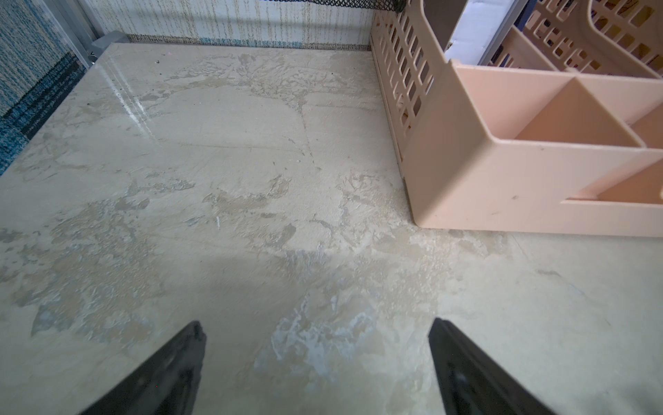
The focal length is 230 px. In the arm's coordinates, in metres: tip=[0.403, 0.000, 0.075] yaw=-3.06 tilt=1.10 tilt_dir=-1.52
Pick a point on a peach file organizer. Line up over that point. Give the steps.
Peach file organizer: at (484, 172)
Spot straight below the gripper: (315, 349)
Error right in the image ≈ 0.092 m
Error up in the image ≈ 0.076 m
Image right, in the arm's axes = (cos(yaw), sin(yaw)) = (cos(-3.06), sin(-3.06)) = (-0.997, -0.082)
Image up, in the arm's axes = (-sin(yaw), cos(yaw)) = (0.082, -0.997)
Move = error right × image right + error up × image up = 0.092 × (-0.997, -0.082) + 0.076 × (0.082, -0.997) = (-0.085, -0.083) m
Target = tip + move = (0.403, 0.000) + (-0.085, -0.083) = (0.318, -0.083) m
Distance to move = √((-0.085)² + (-0.083)²) = 0.119 m
Already lined up (within 0.02 m)? 0.119 ≥ 0.02, so no
